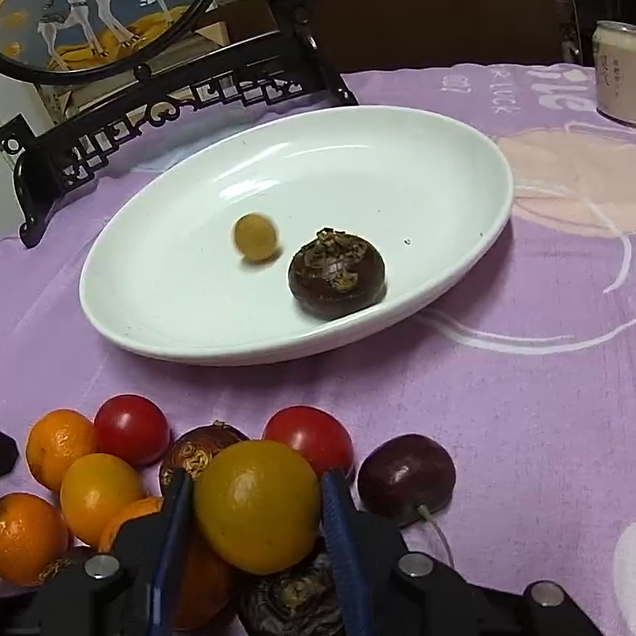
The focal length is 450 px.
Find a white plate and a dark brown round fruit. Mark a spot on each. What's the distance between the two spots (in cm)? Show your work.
White plate: pixel (418, 184), depth ≈ 24.7 cm
Dark brown round fruit: pixel (192, 453), depth ≈ 15.9 cm
Difference across the image ≈ 18.8 cm
Depth difference = 24.7 - 15.9 = 8.8 cm
Distance = √(difference across the image² + depth difference²) = √(18.8² + 8.8²) = 20.8 cm
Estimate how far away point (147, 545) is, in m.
0.089
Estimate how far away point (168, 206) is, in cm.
31.5
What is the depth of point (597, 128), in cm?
25.0
